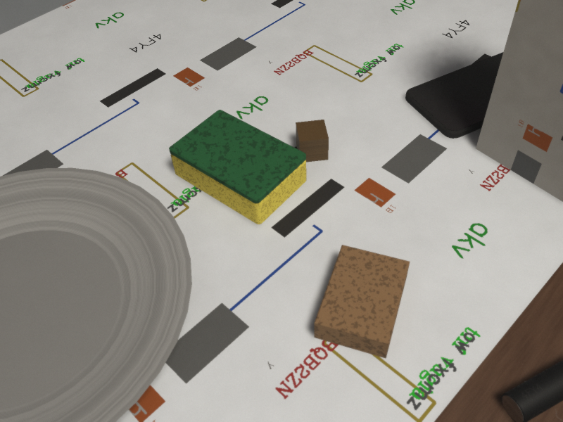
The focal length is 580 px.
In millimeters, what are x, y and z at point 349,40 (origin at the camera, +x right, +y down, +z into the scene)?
(70, -175, 591)

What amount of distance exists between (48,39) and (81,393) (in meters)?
0.421

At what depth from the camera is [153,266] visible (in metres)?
0.399

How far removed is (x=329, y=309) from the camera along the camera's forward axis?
36.2 cm

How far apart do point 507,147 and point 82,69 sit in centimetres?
40.7

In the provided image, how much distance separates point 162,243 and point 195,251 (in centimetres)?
2.6

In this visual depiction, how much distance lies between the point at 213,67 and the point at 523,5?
29.7 cm

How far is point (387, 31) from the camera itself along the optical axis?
0.599m

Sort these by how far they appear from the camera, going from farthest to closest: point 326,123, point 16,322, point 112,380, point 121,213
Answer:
1. point 326,123
2. point 121,213
3. point 16,322
4. point 112,380

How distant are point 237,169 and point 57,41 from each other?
0.311 metres

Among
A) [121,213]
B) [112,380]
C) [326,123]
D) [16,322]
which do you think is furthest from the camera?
[326,123]

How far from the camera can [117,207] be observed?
43.5 cm

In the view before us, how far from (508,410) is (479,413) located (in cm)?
1.6

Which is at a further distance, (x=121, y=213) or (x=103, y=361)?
(x=121, y=213)

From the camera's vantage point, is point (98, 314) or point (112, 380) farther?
point (98, 314)

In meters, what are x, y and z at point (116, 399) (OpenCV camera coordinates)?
(-0.095, 0.109, 0.333)

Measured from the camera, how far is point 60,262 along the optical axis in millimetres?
415

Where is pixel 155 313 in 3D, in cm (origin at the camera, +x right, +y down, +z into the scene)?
(-8.2, 6.6, 37.3)

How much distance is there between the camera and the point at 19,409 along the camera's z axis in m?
0.343

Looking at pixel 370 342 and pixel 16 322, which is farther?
pixel 16 322

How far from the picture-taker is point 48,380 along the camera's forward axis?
1.168ft

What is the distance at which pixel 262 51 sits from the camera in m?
0.584

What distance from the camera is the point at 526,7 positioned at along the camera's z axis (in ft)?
1.232
